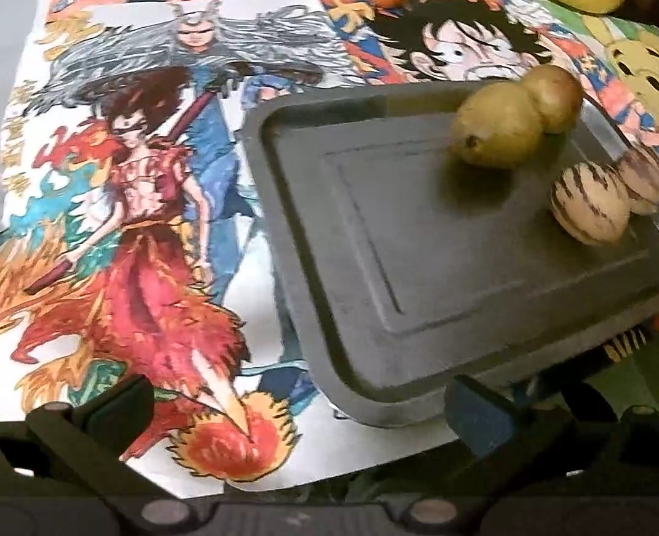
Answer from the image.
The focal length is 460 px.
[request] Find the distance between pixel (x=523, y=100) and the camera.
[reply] The camera is 9.9 in from pixel (x=523, y=100).
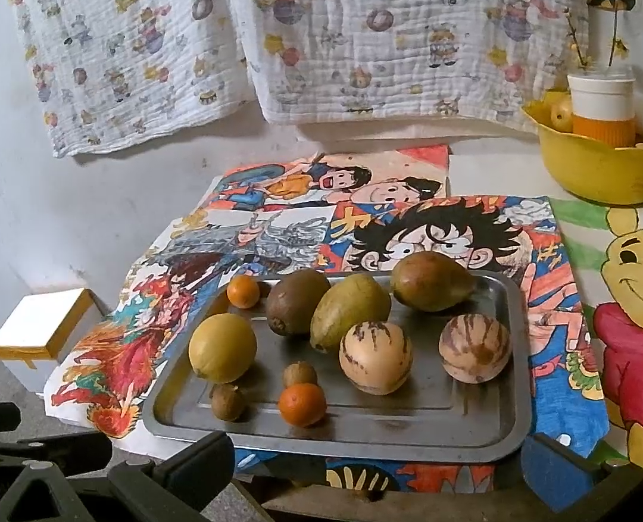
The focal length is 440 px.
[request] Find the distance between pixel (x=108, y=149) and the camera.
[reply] The camera is 31.9 in from pixel (x=108, y=149).
